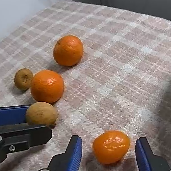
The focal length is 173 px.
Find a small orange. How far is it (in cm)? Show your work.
Position in the image: (111, 147)
Endpoints: (95, 157), (128, 136)
Size in pixels = √((128 − 95)² + (157 − 136)²) = 39 px
Real size ≈ 2.8 cm
Depth = focal length × real size ÷ size in pixels = 173 × 2.8 ÷ 39 = 12.4 cm
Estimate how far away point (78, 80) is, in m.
0.193
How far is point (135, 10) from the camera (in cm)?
42.6
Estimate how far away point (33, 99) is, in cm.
19.0
